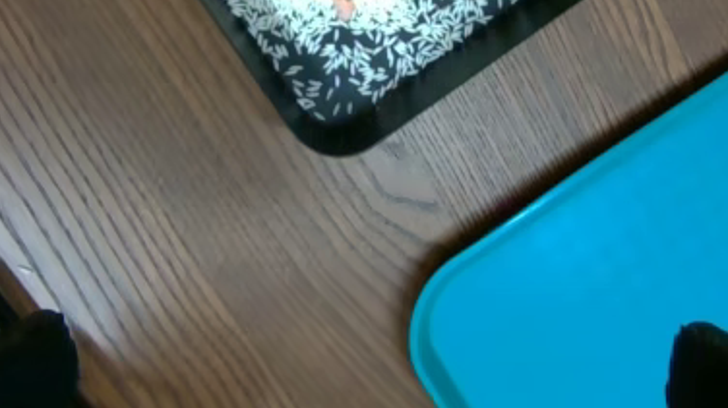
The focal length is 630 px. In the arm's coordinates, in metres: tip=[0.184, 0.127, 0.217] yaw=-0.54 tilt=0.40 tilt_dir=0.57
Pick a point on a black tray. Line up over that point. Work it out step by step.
Black tray: pixel (339, 134)
Going straight down, the gripper lands at: (287, 147)
Offset right in the image ≈ 0.025 m
Offset up in the image ≈ 0.007 m
Image right, in the arm's axes = (cos(yaw), sin(yaw)) = (cos(-0.54), sin(-0.54)) = (0.858, -0.514)
Image up, in the arm's axes = (-sin(yaw), cos(yaw)) = (0.514, 0.858)
Move = offset right × image right + offset up × image up = 0.025 × (0.858, -0.514) + 0.007 × (0.514, 0.858) = (0.025, -0.007) m
New position = tip + move = (0.184, 0.127) + (0.025, -0.007) = (0.209, 0.120) m
Length of the move = √(0.025² + (-0.007)²) = 0.026 m
Already lined up (within 0.02 m)? 0.026 ≥ 0.02, so no
